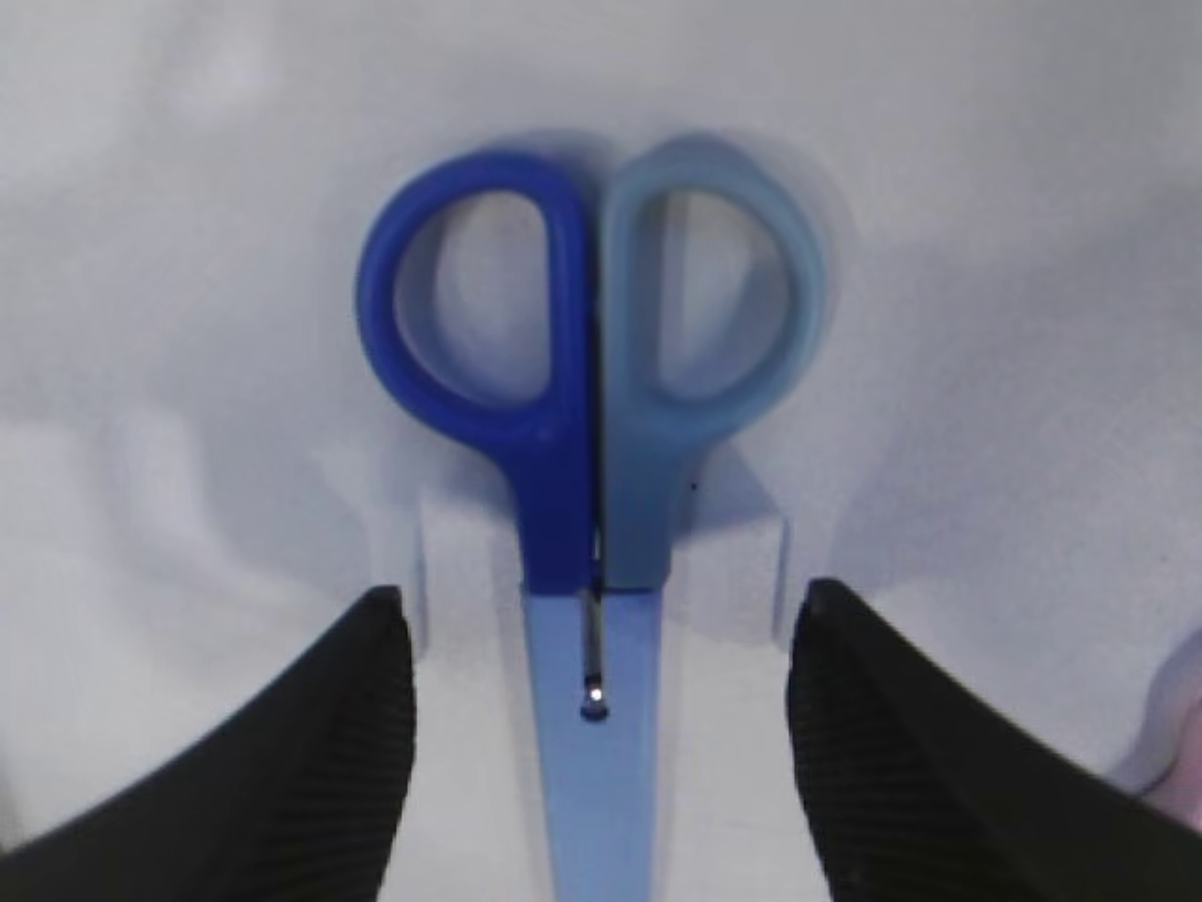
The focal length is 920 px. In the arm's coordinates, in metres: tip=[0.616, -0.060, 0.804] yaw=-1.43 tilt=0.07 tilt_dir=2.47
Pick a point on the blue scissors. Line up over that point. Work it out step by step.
Blue scissors: at (592, 376)
Spot straight below the gripper: (596, 608)
Error right in the picture ≈ -0.001 m
Error up in the picture ≈ 0.033 m
Picture right, in the arm's axes = (cos(yaw), sin(yaw)) = (cos(-1.43), sin(-1.43)) = (0.140, -0.990)
Picture up, in the arm's axes = (-sin(yaw), cos(yaw)) = (0.990, 0.140)
Move = error right · picture right + error up · picture up = -0.001 · (0.140, -0.990) + 0.033 · (0.990, 0.140) = (0.033, 0.006) m
New position = tip + move = (0.616, -0.060) + (0.033, 0.006) = (0.649, -0.054) m
Distance to move = √(0.033² + 0.006²) = 0.034 m
Lined up before the move (within 0.02 m)? 0.034 ≥ 0.02, so no
